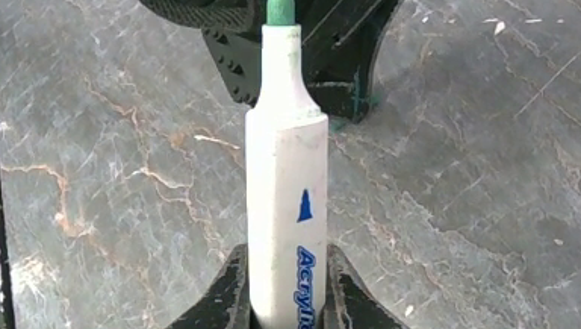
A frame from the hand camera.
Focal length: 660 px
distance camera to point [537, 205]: 303 mm
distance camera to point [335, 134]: 362 mm
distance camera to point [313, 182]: 100 mm
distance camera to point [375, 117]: 357 mm
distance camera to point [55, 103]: 463 mm
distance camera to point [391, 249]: 322 mm
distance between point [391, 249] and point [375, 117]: 76 mm
